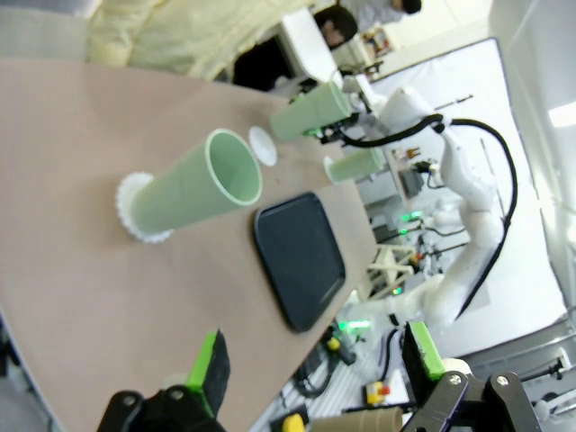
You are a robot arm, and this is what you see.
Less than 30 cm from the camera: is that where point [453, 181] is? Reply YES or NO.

NO

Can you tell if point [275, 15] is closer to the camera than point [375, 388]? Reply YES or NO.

YES

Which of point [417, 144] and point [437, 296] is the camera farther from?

point [417, 144]

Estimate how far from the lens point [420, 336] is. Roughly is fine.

about 11 cm

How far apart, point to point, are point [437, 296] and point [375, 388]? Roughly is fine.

about 44 cm

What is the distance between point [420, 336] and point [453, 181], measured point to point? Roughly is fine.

about 76 cm

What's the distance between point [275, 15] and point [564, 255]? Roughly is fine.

about 428 cm

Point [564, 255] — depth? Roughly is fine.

about 302 cm

